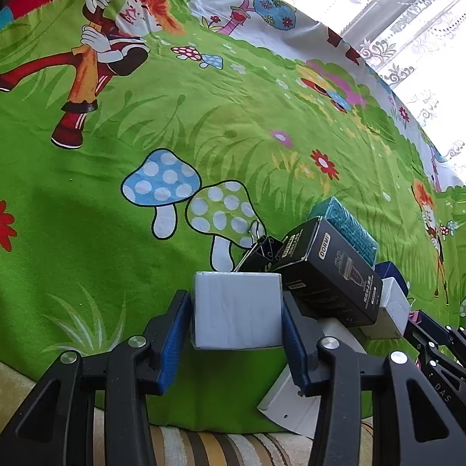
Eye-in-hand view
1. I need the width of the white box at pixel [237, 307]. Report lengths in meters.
Somewhere near 0.038 metres.
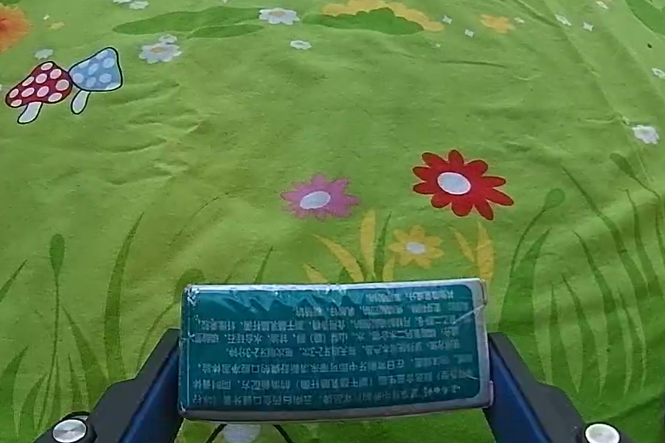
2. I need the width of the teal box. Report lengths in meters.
Somewhere near 0.029 metres.
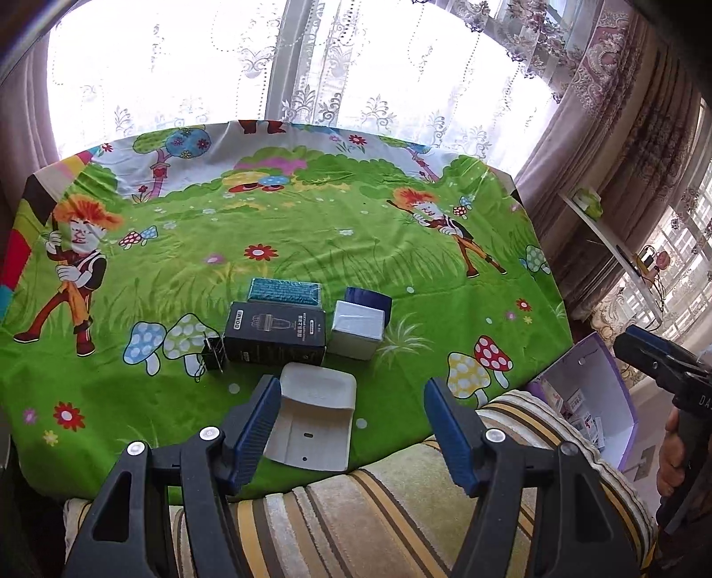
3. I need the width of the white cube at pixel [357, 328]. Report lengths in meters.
Somewhere near 0.045 metres.
